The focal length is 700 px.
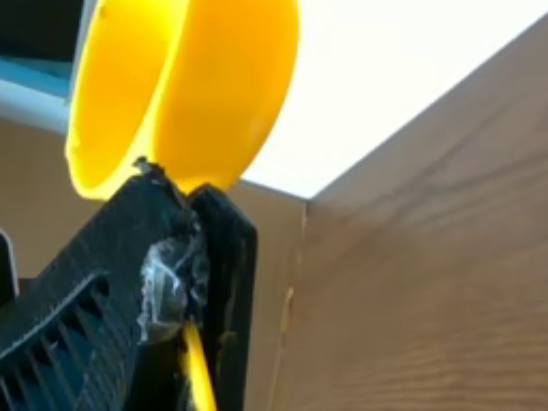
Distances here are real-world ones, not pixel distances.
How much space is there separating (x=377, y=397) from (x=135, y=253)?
617 mm

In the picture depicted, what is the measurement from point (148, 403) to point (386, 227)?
69.5cm

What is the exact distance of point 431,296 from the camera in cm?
64.1

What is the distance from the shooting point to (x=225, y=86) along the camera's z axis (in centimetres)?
12.2

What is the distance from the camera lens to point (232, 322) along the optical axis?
0.096 m

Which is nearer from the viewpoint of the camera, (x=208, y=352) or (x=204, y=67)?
(x=208, y=352)

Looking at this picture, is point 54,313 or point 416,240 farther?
point 416,240

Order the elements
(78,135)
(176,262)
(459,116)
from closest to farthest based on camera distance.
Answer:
(176,262) < (78,135) < (459,116)

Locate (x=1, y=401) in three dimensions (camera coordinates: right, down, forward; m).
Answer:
(-0.049, 0.035, 0.117)

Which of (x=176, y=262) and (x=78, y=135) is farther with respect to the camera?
(x=78, y=135)

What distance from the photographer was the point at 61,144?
36.75 inches

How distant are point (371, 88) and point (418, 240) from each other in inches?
6.71

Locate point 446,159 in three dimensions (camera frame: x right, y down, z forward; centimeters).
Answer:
(16.1, -4.2, 69.3)

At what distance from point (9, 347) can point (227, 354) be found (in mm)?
41

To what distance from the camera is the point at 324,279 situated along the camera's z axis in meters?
0.892

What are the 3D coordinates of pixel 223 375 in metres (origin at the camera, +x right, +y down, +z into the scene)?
(-0.007, 0.024, 0.095)

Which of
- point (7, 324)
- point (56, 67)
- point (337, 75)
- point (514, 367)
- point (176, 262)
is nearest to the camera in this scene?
point (176, 262)

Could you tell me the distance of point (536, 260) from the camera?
528mm

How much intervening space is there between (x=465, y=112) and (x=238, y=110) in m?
0.595

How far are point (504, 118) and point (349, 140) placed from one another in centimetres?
25.6

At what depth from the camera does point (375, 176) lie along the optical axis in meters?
0.837

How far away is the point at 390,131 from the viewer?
0.828 m

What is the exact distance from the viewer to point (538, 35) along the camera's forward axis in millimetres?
617
